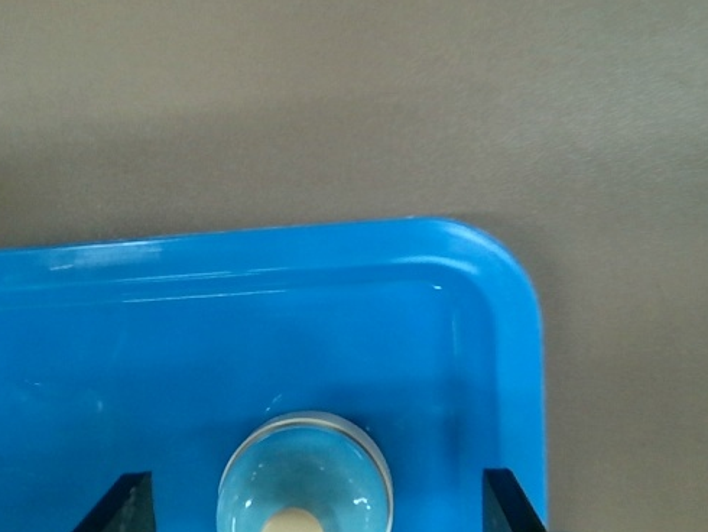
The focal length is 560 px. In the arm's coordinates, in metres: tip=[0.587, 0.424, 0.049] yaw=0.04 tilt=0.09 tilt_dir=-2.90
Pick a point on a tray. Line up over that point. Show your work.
Tray: at (59, 369)
Spot straight below the gripper: (327, 447)
Error right in the image ≈ -0.107 m
Error up in the image ≈ 0.017 m
Image right, in the arm's axes = (cos(yaw), sin(yaw)) = (cos(0.04), sin(0.04)) = (0.999, 0.040)
Image up, in the arm's axes = (-sin(yaw), cos(yaw)) = (-0.040, 0.999)
Move = error right × image right + error up × image up = -0.107 × (0.999, 0.040) + 0.017 × (-0.040, 0.999) = (-0.108, 0.013) m
Goal = tip + move = (0.587, 0.424) + (-0.108, 0.013) = (0.479, 0.437) m
Length of the move = √((-0.108)² + 0.013²) = 0.109 m
Lined up already (within 0.02 m)? 0.109 ≥ 0.02, so no
